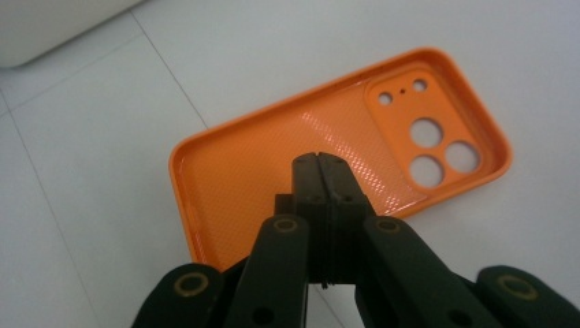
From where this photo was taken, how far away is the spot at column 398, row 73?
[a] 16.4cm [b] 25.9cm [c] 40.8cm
a
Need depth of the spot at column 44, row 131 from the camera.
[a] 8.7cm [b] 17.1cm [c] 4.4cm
b
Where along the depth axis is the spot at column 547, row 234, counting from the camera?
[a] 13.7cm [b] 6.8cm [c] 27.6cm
a
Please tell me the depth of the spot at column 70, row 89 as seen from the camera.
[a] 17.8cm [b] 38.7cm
a
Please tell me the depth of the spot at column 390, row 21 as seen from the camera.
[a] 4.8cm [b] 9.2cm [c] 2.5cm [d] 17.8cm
d
